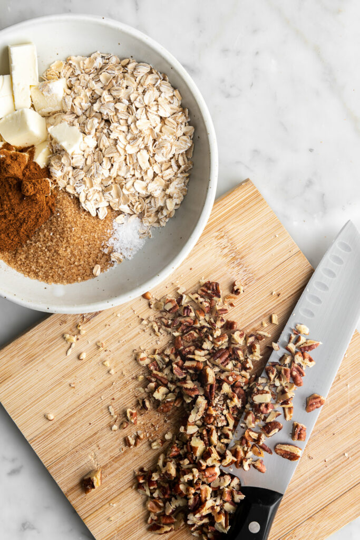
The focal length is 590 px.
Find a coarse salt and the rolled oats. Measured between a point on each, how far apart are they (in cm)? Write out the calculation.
Coarse salt: pixel (127, 237), depth ≈ 43.1 cm
Rolled oats: pixel (122, 137), depth ≈ 40.9 cm
Offset across the image ≈ 6.8 cm
Depth offset = 43.1 − 40.9 = 2.2 cm
Straight-line distance = √(offset across the image² + depth offset²) = √(6.8² + 2.2²) = 7.1 cm
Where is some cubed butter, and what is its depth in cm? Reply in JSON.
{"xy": [23, 73], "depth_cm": 40.5}
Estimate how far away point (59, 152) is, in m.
0.406
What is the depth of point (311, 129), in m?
0.476
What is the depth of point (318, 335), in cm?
43.2
